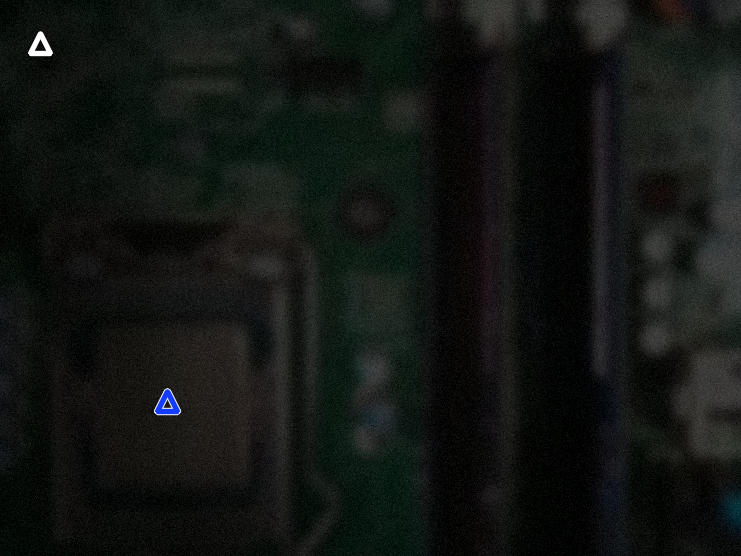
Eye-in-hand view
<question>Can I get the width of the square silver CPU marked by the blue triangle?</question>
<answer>roughly 3.0 cm</answer>
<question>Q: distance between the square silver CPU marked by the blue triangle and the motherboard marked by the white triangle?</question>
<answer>roughly 7.6 cm</answer>
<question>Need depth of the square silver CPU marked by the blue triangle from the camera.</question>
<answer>roughly 19.3 cm</answer>
